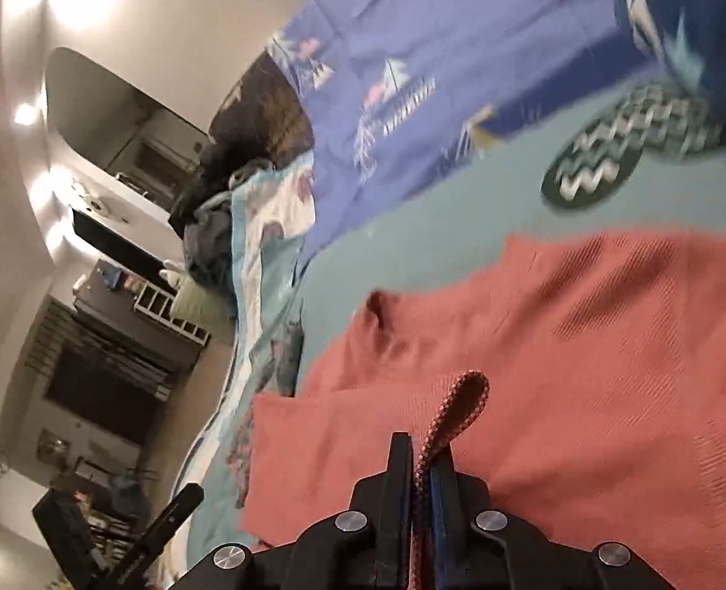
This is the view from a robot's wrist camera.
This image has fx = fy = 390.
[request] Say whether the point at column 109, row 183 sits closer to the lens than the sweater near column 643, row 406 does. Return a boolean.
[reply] false
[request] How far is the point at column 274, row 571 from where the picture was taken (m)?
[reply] 0.06m
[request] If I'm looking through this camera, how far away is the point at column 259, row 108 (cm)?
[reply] 115cm
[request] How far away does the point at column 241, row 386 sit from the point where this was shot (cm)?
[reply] 95cm
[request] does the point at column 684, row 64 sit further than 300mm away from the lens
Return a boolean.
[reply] false
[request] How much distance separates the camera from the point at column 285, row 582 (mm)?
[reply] 57mm
